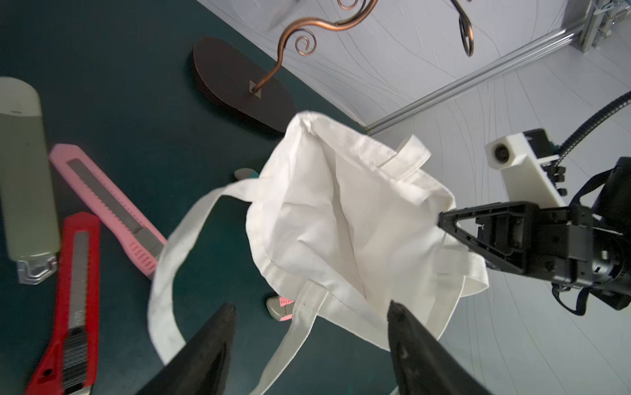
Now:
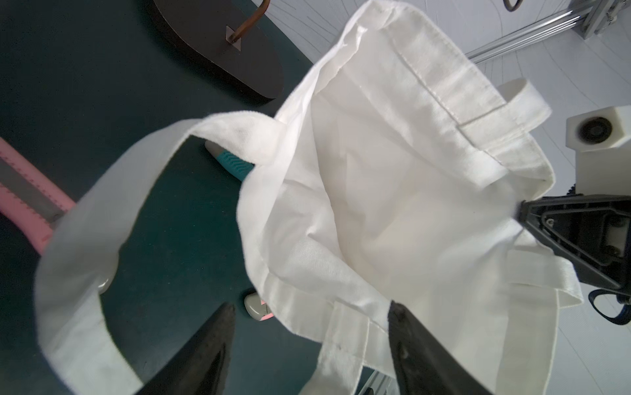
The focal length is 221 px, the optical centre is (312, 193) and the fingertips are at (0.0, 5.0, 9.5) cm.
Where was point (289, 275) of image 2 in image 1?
[283, 264]
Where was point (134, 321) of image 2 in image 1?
[184, 309]
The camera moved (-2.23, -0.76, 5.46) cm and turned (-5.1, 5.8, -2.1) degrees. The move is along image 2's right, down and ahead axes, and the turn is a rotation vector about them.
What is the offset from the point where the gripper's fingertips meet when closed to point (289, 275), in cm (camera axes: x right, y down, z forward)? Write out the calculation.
Same point in image 1: (283, 264)
Lens distortion: small
Corrected for the turn = (283, 264) rotated by (5.1, -5.8, 2.1) degrees = (259, 242)
Disparity in y = 242 − 275 = -33 px
Pixels from centre = 242 − 193 = 49 px
Depth = (focal length × move down − pixels from centre × move ahead) / disparity = (221 × (-0.76) − 49 × 5.46) / (-33) = (-167.96 − 267.54) / (-33) = -435.5 / (-33) = 13.2 cm
Right of the camera ≈ -1.4 cm
Down from the camera ≈ 4.6 cm
From the fingertips = (right, down, depth) − fingertips = (-1.4, 4.6, 13.2) − (0.0, 5.0, 9.5) = (-1.4, -0.4, 3.7) cm
Between the fingers? no
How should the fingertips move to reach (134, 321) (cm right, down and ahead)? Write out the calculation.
Same point in image 1: (184, 309)
Lens distortion: small
Corrected for the turn = (184, 309) rotated by (5.1, -5.8, 2.1) degrees = (154, 286)
Disparity in y = 286 − 321 = -35 px
Pixels from centre = 286 − 193 = 93 px
Depth = (focal length × move down − pixels from centre × move ahead) / disparity = (221 × (-0.76) − 93 × 5.46) / (-35) = (-167.96 − 507.78) / (-35) = -675.74 / (-35) = 19.3 cm
Right of the camera ≈ -15.6 cm
Down from the camera ≈ 10.5 cm
From the fingertips = (right, down, depth) − fingertips = (-15.6, 10.5, 19.3) − (0.0, 5.0, 9.5) = (-15.6, 5.5, 9.8) cm
Between the fingers? no
